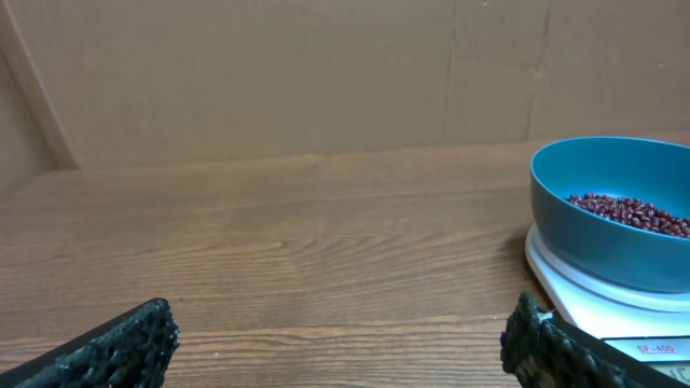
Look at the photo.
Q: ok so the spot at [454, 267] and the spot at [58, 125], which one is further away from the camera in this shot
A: the spot at [58, 125]
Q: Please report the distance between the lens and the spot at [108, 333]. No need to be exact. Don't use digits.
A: seven centimetres
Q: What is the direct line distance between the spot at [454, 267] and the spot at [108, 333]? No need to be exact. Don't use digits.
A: thirty-two centimetres
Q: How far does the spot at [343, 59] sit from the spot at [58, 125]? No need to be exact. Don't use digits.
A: fifty centimetres
